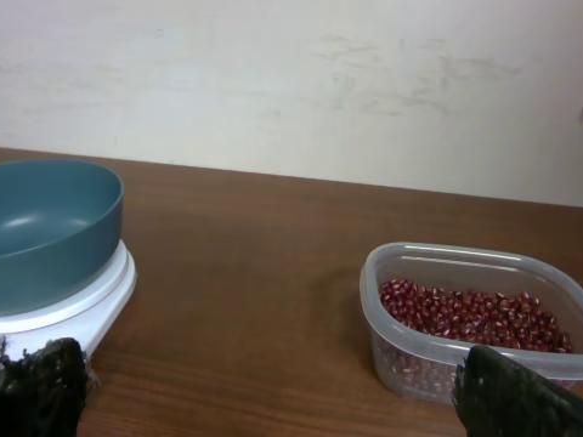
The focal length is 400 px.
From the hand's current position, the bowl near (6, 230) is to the left.
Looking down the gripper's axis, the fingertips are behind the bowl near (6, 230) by 10 inches.
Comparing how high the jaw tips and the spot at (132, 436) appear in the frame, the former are higher.
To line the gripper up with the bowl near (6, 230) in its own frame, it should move 10 inches to the left and 4 inches down.
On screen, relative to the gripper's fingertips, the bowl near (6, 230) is higher.
